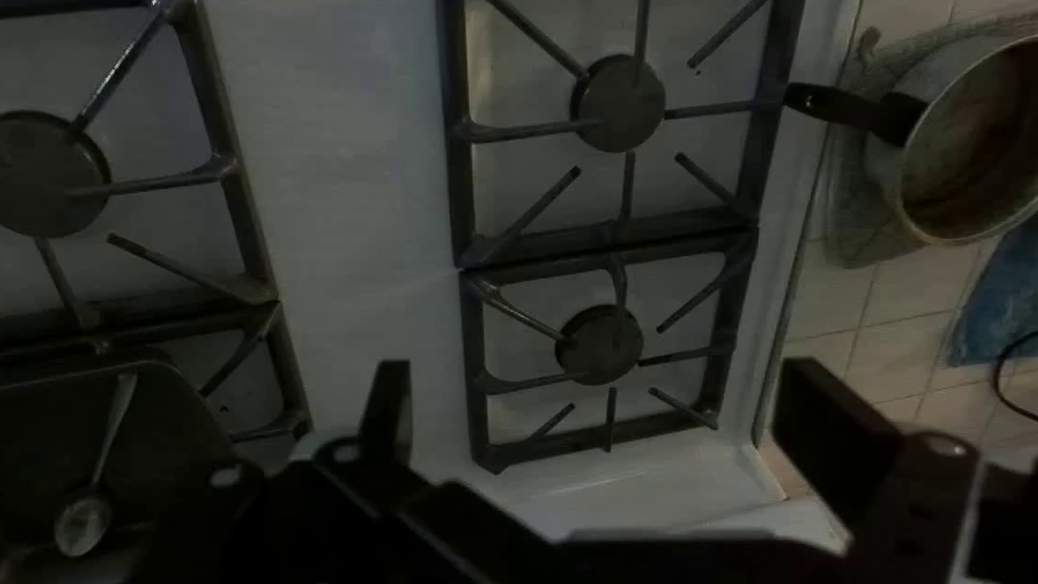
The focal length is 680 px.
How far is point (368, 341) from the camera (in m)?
0.570
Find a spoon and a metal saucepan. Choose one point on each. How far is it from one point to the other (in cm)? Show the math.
Spoon: at (87, 512), depth ≈ 54.4 cm
Metal saucepan: at (960, 146), depth ≈ 56.4 cm
Offset in the image plane ≈ 77.2 cm
Depth offset = 56.4 − 54.4 = 2.0 cm
Straight-line distance = √(offset in the image plane² + depth offset²) = √(77.2² + 2.0²) = 77.2 cm
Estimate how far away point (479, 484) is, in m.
0.689
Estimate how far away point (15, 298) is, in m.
0.487
